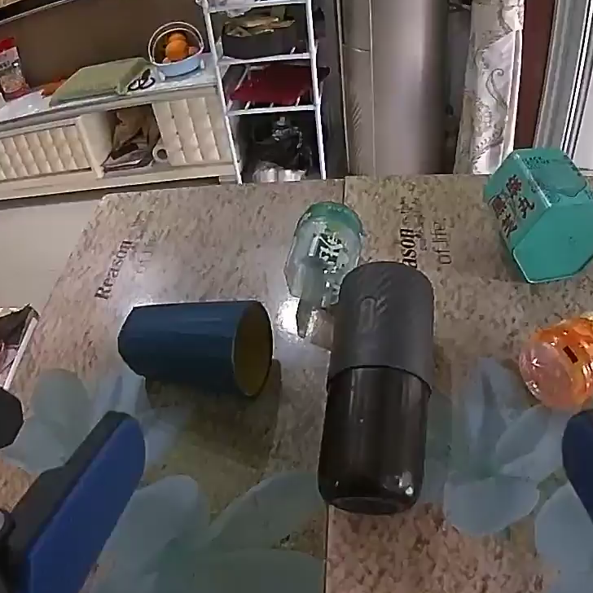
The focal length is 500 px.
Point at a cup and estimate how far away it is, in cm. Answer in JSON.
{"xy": [213, 347], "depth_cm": 34.7}
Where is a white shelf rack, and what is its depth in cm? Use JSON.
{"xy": [213, 15], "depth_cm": 133.0}
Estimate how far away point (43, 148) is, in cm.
172.2
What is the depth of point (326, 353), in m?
0.42
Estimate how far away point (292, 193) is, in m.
0.58
